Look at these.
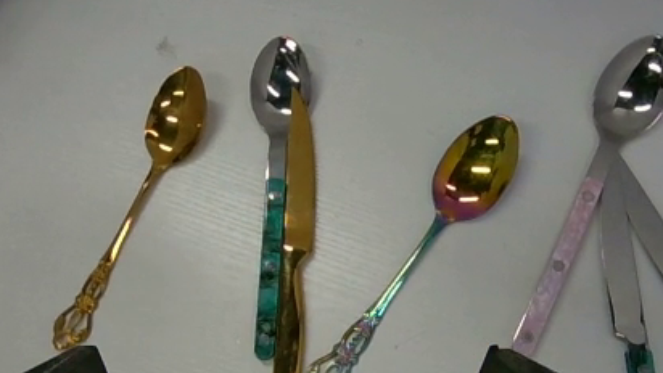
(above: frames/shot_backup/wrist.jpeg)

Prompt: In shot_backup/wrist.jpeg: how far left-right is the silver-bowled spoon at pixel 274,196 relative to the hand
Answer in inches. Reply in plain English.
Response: 0.4 inches left, roughly.

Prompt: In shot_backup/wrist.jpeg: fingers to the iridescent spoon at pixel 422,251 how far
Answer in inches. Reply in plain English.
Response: Distance is 9.9 inches.

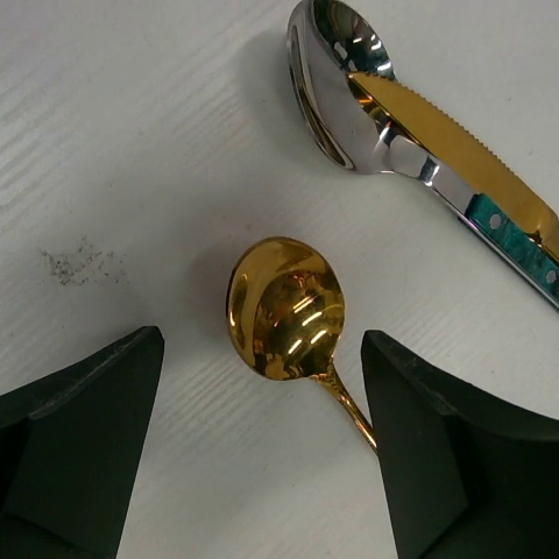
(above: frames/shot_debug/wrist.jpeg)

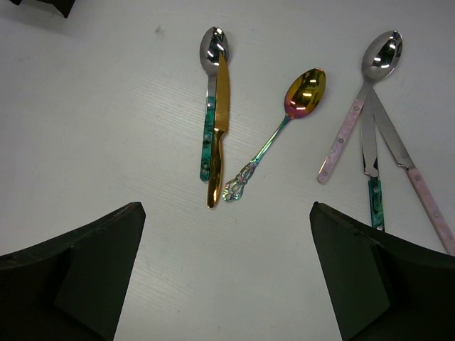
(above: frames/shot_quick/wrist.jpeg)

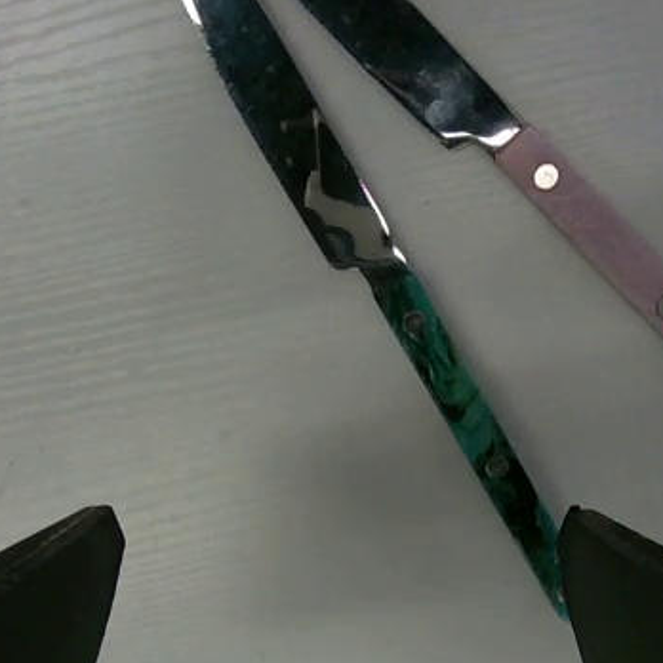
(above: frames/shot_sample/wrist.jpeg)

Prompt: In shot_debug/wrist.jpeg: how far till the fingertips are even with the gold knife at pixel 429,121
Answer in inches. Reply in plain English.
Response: About 2.6 inches.

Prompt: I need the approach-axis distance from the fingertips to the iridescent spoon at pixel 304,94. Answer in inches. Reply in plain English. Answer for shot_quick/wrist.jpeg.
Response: Looks like 8.6 inches.

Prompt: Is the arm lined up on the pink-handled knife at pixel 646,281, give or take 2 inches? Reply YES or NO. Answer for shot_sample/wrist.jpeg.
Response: NO

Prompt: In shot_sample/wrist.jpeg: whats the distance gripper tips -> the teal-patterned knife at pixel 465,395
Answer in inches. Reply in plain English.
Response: About 2.6 inches from the teal-patterned knife at pixel 465,395.

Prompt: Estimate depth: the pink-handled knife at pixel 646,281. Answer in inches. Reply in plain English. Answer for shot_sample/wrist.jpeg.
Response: 7.4 inches.

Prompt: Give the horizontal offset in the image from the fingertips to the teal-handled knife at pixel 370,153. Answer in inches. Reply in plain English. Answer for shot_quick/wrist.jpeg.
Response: Estimate: 7.1 inches right.

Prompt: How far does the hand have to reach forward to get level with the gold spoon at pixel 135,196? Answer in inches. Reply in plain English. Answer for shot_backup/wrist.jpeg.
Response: The gold spoon at pixel 135,196: 9.4 inches.

